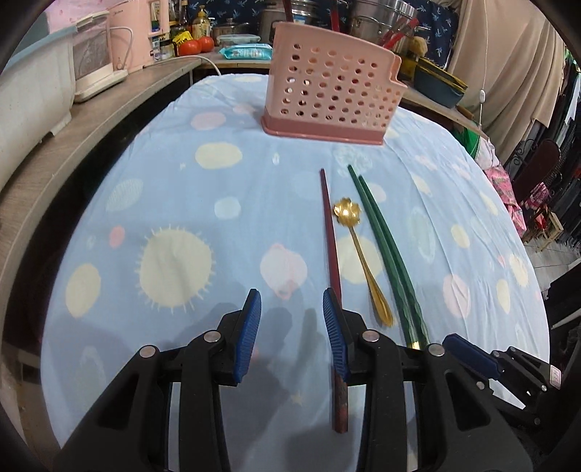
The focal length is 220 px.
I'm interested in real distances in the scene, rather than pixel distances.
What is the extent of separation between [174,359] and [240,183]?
0.168 m

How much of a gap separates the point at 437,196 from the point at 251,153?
0.245 meters

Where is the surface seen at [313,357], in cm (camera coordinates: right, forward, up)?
(1.5, 12.8, -7.8)

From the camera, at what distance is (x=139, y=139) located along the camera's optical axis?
23.0cm

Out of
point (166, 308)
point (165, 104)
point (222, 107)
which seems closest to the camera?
point (166, 308)

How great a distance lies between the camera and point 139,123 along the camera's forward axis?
26.9 cm

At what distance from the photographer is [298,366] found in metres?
0.124

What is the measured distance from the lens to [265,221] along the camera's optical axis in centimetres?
18.4

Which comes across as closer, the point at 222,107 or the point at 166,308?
the point at 166,308

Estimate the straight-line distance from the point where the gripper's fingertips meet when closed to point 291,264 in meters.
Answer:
0.037

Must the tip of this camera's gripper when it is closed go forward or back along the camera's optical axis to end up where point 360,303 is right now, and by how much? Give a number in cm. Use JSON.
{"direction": "forward", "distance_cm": 2.4}

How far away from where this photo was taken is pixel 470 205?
0.853ft

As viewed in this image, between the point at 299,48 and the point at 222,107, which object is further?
the point at 222,107

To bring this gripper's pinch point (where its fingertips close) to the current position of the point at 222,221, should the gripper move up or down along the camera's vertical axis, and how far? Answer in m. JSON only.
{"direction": "up", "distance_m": 0.047}

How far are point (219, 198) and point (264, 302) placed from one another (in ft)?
0.331

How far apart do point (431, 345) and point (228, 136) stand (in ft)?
0.910

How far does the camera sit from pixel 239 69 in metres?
0.496

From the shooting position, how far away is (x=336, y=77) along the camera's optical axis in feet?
0.672

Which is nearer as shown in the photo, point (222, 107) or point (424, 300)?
point (424, 300)

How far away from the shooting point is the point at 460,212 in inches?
9.60

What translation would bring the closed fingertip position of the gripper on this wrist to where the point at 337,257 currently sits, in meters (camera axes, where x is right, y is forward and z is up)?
(0.038, 0.045, 0.017)

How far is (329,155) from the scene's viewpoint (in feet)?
0.832

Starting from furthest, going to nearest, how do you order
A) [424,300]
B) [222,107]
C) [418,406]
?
[222,107] → [424,300] → [418,406]

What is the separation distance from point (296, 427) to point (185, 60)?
0.709m

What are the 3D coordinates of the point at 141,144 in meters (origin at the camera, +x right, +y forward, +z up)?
(-0.193, 0.224, 0.118)

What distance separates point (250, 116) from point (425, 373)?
33.0 cm

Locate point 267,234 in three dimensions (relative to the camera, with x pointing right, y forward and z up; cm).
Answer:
(-1.9, 17.7, 0.1)
